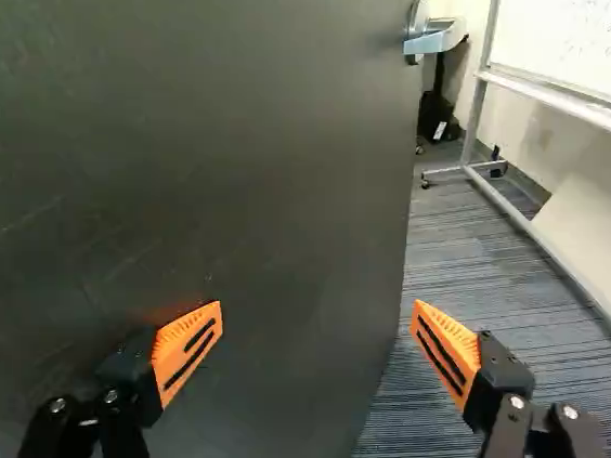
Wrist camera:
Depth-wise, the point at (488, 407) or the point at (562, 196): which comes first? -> point at (488, 407)
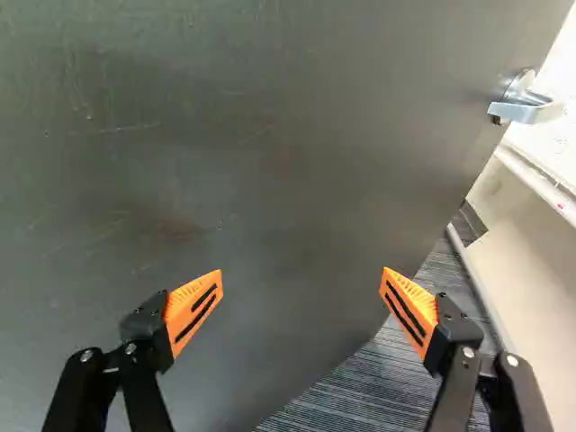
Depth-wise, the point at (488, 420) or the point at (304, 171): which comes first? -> point at (304, 171)
